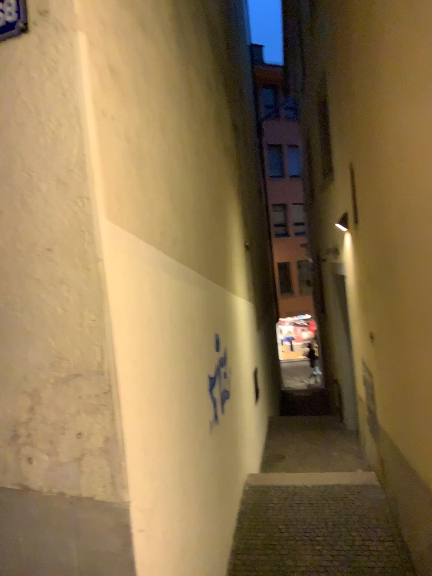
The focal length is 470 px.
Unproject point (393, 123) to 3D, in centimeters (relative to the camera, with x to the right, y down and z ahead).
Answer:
(100, -88, 264)

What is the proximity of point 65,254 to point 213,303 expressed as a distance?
2.11 meters

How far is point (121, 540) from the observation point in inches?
68.2

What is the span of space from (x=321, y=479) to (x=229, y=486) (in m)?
1.69

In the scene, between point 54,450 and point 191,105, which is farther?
point 191,105

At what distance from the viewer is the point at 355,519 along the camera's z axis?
408 centimetres

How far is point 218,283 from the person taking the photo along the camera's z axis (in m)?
4.06

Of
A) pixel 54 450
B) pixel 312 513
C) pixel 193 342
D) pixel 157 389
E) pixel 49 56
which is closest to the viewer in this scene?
pixel 49 56

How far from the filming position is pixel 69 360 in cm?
175

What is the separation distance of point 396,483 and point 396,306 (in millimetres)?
1490

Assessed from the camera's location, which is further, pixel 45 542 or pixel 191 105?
pixel 191 105

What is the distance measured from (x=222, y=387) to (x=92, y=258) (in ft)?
7.43

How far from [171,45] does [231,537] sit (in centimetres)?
368

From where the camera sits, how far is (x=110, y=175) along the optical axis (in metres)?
1.78

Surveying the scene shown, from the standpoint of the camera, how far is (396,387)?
12.2ft

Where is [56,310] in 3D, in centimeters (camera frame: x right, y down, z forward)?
(-58, 11, 174)

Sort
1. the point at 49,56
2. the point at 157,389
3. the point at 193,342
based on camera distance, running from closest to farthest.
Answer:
the point at 49,56 < the point at 157,389 < the point at 193,342

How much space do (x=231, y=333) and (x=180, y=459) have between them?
6.87 feet

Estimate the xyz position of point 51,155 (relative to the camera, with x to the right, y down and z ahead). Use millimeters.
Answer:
(-592, -458, 1718)

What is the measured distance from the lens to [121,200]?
1855 mm

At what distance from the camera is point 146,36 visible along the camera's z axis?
2.44m

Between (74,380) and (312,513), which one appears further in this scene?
(312,513)

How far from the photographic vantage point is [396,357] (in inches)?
143
